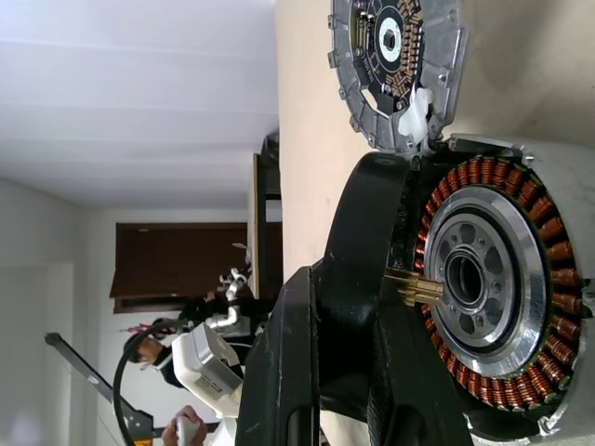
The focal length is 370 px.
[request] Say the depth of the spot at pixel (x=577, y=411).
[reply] 8.8 cm.
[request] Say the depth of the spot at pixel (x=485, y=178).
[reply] 11.7 cm.
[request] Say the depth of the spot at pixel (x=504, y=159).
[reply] 10.9 cm.
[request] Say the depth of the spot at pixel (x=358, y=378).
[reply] 7.6 cm.
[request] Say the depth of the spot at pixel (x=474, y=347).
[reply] 12.0 cm.
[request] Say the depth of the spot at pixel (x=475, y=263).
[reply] 12.0 cm.
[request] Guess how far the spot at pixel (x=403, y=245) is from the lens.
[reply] 15.9 cm.
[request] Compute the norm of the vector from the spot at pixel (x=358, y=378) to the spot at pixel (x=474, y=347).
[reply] 6.3 cm.
